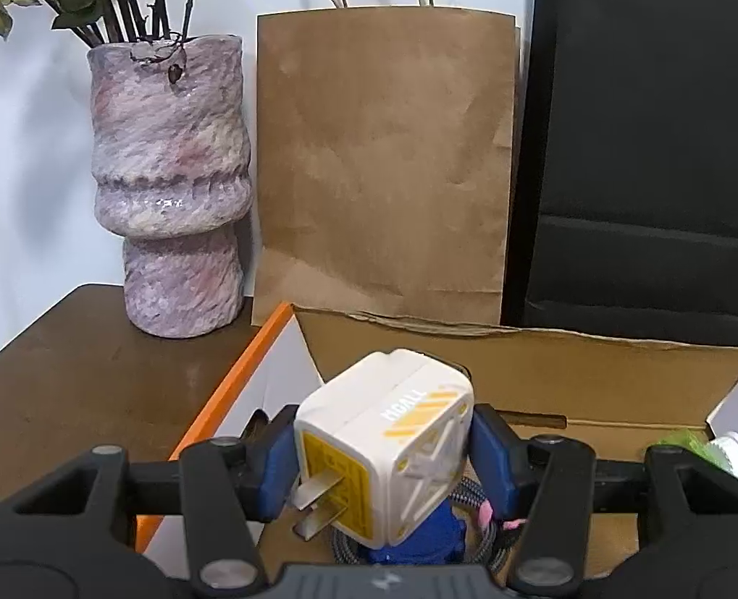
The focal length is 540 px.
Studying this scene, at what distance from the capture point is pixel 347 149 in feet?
1.322

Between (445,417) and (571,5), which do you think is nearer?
(445,417)

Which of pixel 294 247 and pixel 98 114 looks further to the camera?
pixel 294 247

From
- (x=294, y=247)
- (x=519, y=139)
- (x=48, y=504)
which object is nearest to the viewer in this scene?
(x=48, y=504)

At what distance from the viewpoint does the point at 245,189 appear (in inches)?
16.64

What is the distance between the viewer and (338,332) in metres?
0.350

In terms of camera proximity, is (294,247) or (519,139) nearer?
(519,139)

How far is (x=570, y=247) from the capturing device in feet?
1.176

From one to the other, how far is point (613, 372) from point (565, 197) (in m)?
0.122

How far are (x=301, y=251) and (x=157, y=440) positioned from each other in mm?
198

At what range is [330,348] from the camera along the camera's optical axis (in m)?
0.356

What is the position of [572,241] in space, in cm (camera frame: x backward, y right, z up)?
(-35.6, 14.1, 4.0)

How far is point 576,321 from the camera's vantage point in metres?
0.380

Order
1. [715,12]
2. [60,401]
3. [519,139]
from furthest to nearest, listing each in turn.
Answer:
[519,139]
[60,401]
[715,12]

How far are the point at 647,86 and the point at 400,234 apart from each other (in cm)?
21.3

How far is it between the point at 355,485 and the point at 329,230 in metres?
0.321

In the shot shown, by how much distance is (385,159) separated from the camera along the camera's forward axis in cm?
39.7

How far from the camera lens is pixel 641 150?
32.5 centimetres

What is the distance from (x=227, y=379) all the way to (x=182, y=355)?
168 millimetres

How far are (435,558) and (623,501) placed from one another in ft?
0.530

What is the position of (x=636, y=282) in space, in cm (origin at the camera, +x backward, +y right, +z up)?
(-36.2, 19.6, 1.2)

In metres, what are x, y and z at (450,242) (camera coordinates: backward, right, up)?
(-0.407, 0.062, 0.043)

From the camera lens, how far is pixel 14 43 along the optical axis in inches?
17.70
